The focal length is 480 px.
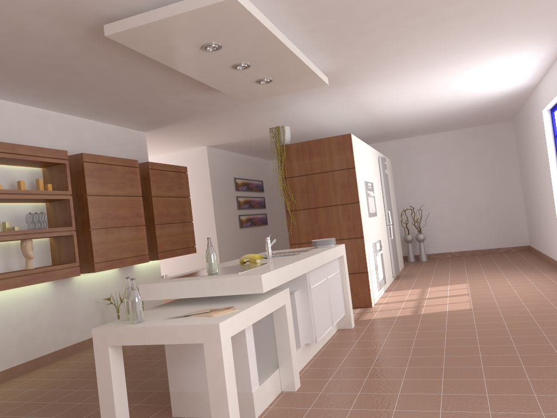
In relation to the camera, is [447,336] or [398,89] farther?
[398,89]

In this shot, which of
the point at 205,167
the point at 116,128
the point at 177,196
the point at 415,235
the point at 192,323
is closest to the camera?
the point at 192,323

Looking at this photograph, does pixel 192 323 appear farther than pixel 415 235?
No

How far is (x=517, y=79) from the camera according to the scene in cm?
601

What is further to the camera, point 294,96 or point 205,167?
point 205,167

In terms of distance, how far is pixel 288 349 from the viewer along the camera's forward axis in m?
3.07

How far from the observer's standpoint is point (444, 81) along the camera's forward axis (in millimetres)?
5665

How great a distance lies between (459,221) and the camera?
9.56 meters

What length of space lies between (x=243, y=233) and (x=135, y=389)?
566 centimetres

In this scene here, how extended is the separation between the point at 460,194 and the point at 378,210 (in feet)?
11.7

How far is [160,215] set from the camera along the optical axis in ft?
19.5

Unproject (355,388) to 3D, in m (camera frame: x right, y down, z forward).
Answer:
(0.48, 1.11, 2.99)

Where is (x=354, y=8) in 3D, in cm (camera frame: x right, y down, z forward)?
(53, -140, 337)

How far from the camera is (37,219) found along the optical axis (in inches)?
171

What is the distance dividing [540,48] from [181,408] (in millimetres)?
4653

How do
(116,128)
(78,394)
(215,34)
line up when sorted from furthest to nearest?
(116,128) → (78,394) → (215,34)

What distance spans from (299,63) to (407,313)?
273cm

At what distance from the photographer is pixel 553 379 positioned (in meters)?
2.77

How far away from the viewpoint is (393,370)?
323 centimetres

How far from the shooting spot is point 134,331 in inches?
94.2

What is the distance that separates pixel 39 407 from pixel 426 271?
6.18 m

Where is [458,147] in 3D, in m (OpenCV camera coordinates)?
(3.56, -1.21, 9.55)

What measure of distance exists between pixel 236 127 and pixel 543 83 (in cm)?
404
